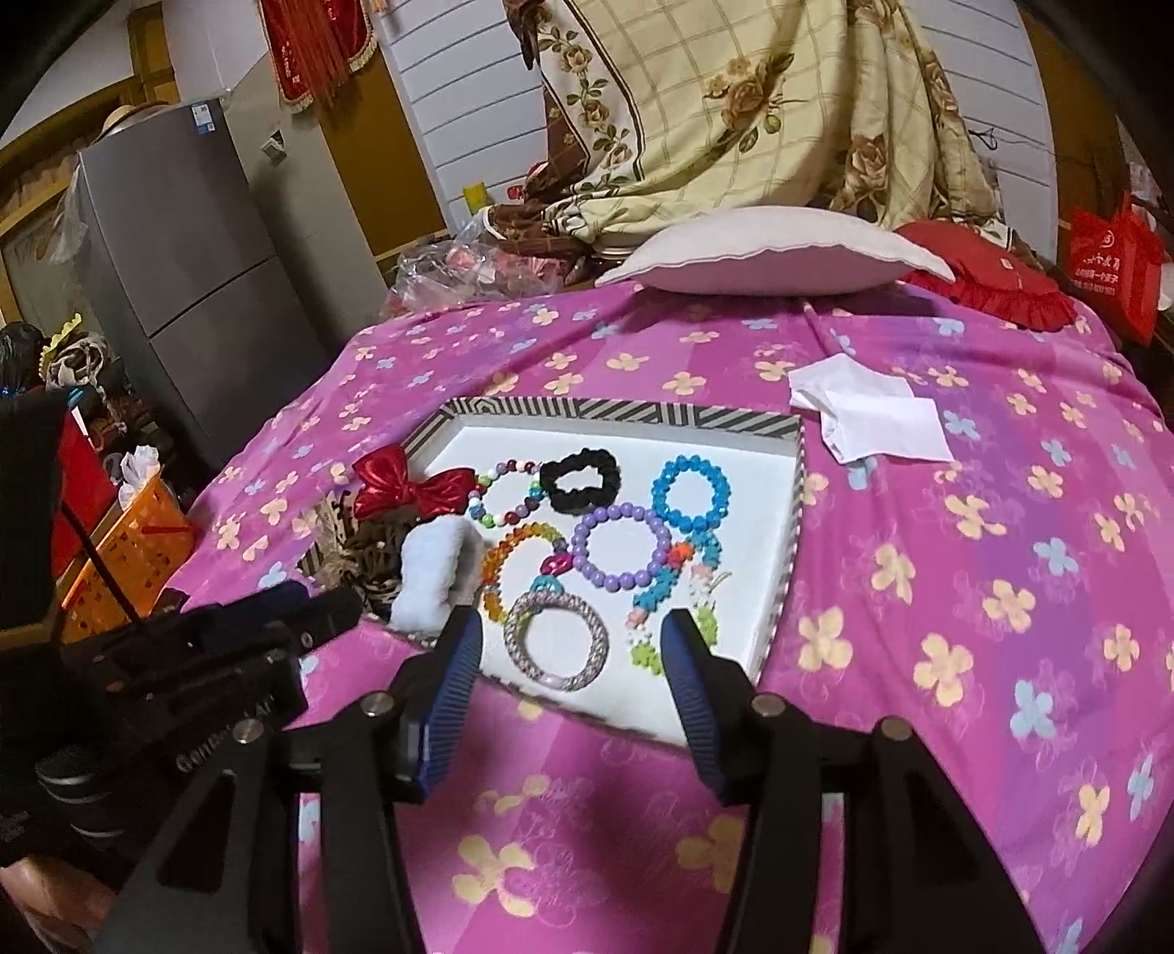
If this photo were rotated 360 degrees, which side would the red bow be on, left or right?
left
Sweeping a vertical line from the image's left edge toward its right, would it reach the red bow before the black scrunchie?
yes
